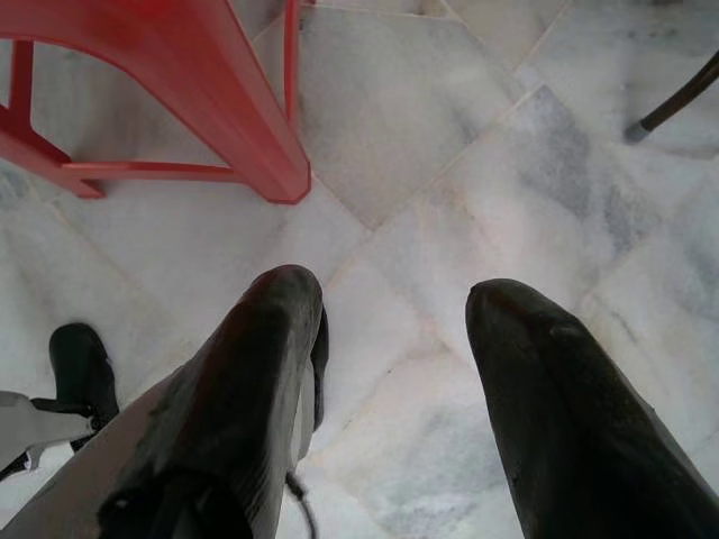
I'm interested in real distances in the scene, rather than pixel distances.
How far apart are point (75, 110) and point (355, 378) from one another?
1.820 feet

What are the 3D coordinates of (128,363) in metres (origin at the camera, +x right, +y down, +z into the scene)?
(-0.332, 0.145, 0.641)

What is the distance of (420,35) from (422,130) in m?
0.140

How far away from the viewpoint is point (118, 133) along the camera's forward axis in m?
0.632

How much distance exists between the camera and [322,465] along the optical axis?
64.6cm

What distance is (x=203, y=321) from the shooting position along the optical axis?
642mm

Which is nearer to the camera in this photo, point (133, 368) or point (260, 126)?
point (260, 126)

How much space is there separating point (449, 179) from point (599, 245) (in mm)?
242

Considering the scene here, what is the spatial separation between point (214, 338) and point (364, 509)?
0.643 meters

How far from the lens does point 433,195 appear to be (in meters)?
0.648

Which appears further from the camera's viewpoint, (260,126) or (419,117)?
(419,117)

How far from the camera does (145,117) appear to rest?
2.069 ft

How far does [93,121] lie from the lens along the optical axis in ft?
2.075

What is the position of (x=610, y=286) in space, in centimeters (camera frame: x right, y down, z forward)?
(37.3, 3.6, 65.5)

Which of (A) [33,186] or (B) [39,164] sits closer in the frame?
(B) [39,164]

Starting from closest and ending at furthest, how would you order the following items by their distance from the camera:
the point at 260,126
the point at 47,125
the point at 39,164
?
the point at 260,126
the point at 39,164
the point at 47,125

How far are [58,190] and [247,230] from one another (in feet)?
0.910

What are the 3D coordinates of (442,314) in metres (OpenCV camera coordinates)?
(0.121, 0.076, 0.648)

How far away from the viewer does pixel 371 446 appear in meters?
0.646

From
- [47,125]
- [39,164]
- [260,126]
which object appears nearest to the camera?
[260,126]

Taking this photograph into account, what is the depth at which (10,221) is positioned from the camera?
63.5 centimetres

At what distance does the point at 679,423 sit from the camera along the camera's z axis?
66.4cm

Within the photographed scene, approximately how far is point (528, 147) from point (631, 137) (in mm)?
155
